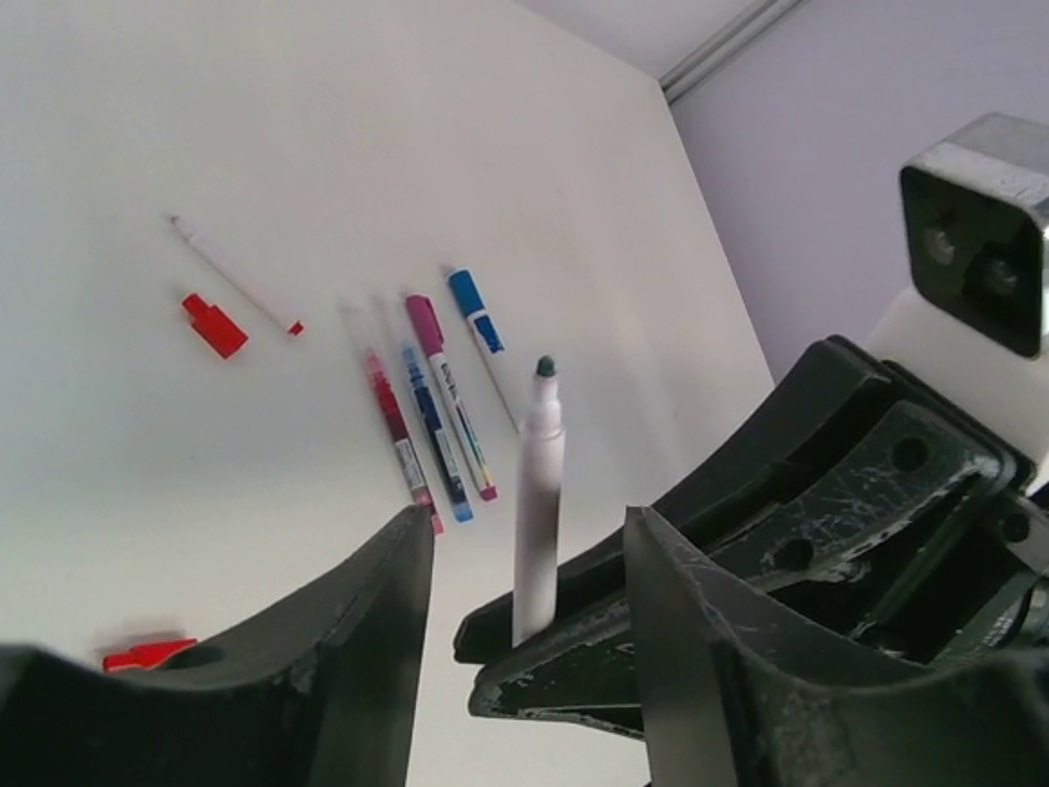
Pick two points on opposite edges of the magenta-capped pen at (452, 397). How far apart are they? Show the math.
Actual span ≈ 14.1 cm
Endpoints: (414, 295), (491, 500)
Span in the image = √((491 - 414)² + (500 - 295)²) = 219 px
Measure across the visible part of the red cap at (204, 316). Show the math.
Actual span ≈ 3.4 cm
Endpoints: (186, 298), (237, 349)
Span in the image = √((237 - 186)² + (349 - 298)²) = 72 px
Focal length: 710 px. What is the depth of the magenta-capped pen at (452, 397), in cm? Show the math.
Depth = focal length × actual span / span in the image = 710 × 14.1 / 219 = 45.7 cm
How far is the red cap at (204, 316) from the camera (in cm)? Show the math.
Depth = focal length × actual span / span in the image = 710 × 3.4 / 72 = 33.5 cm
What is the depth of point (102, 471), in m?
0.301
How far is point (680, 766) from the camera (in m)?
0.091
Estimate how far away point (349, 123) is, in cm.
47.7
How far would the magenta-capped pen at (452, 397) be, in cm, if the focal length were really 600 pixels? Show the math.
Depth = focal length × actual span / span in the image = 600 × 14.1 / 219 = 38.6 cm
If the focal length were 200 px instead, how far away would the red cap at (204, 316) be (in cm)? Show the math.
Depth = focal length × actual span / span in the image = 200 × 3.4 / 72 = 9.4 cm
